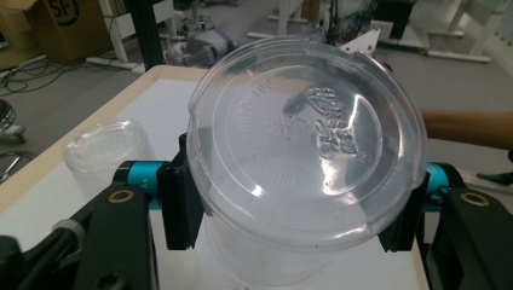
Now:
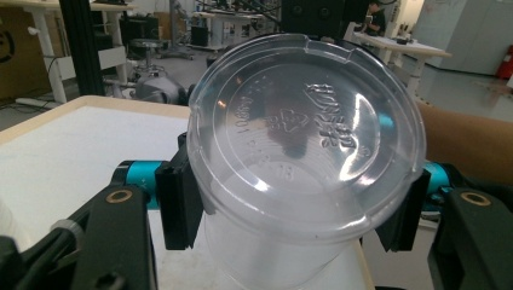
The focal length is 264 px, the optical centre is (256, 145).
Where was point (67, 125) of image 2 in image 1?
[152, 99]
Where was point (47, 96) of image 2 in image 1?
[111, 54]
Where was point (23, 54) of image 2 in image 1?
[86, 15]
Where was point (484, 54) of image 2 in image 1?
out of view
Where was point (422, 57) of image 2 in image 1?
out of view
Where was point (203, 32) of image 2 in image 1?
out of view
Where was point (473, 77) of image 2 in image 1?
out of view
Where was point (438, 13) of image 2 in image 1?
out of view
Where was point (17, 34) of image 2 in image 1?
out of view
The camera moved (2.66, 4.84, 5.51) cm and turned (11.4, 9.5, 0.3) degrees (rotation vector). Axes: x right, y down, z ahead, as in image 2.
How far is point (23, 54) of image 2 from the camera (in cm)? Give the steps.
In image 1: (86, 15)
Lens distortion: small
With the camera's turn undone = (86, 15) rotated by (-11.4, -9.5, -0.3) degrees = (33, 64)
Parallax in x = 33 - 23 = 10 px
Pixels from centre = 33 - 256 = -223 px
Depth = (focal length * move right - pixels from centre * move ahead) / parallax = (264 * 2.66 - (-223) * 5.51) / 10 = (702.24 - (-1228.73)) / 10 = 1930.97 / 10 = 193.1 cm
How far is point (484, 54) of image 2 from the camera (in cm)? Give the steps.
In image 1: out of view, so can't triangulate
Depth by eye: about 436.5 cm
